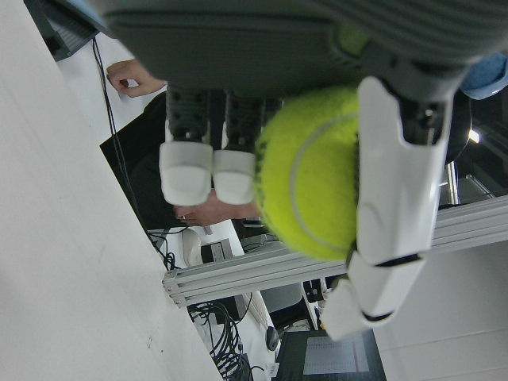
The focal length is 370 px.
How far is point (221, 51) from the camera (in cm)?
8.6
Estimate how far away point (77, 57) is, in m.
0.737
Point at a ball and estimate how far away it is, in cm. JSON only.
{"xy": [307, 144], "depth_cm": 10.4}
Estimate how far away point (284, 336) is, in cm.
137.7
